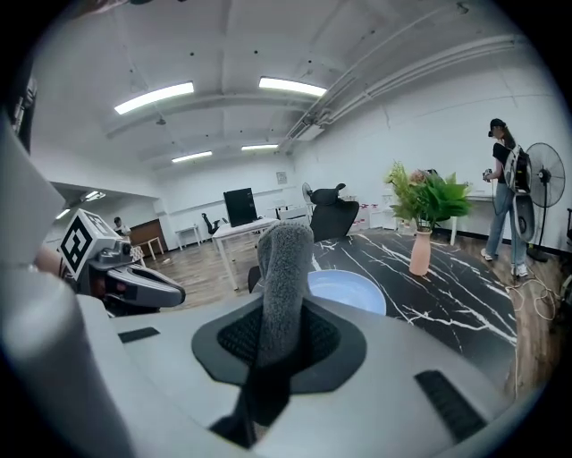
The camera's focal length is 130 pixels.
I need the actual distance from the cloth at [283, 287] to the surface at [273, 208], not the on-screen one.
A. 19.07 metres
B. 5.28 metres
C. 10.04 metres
B
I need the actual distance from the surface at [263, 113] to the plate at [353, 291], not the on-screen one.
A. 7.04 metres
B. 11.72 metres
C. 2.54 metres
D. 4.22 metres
D
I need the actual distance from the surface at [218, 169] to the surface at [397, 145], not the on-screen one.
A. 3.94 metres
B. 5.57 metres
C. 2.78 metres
B
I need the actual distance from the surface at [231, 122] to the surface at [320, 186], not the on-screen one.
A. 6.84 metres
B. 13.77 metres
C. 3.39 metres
C
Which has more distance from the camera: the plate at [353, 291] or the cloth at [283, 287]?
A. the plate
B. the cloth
A
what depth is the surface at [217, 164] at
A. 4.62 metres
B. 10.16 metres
A
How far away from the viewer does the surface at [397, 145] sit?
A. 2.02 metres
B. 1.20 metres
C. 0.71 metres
A
